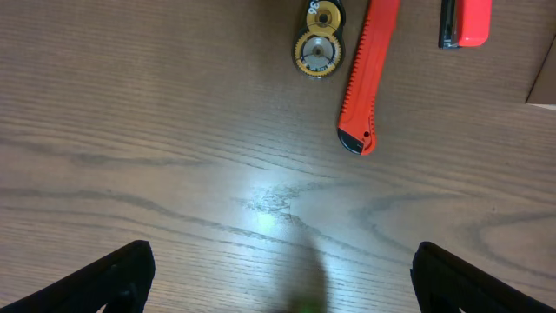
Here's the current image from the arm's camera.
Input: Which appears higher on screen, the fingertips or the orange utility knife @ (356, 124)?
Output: the orange utility knife @ (356, 124)
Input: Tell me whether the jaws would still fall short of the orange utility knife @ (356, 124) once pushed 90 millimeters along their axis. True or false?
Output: true
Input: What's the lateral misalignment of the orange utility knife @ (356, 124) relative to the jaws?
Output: right: 0.070 meters
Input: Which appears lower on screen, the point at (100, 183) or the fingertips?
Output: the fingertips
